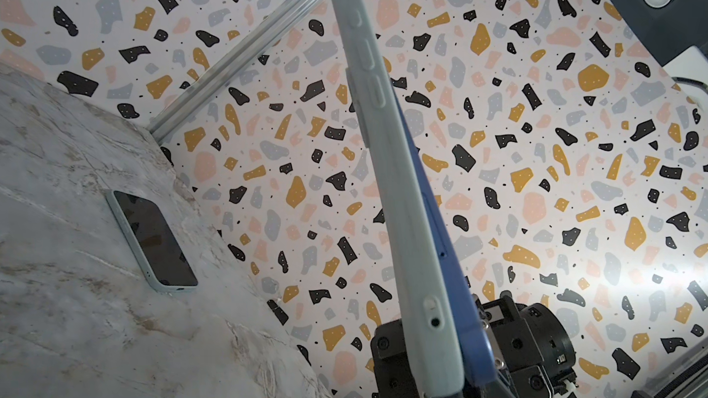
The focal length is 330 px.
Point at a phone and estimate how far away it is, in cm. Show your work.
Position in the image: (163, 263)
Edge pixels: (127, 193), (177, 290)
Apparent span = sqrt((177 - 127)**2 + (290 - 193)**2) = 109 px
True span ~ 15.0 cm
Depth = focal length * true span / apparent span = 330 * 15.0 / 109 = 45.4 cm
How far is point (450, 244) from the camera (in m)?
0.093
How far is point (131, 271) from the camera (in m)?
0.388
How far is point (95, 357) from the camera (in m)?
0.288
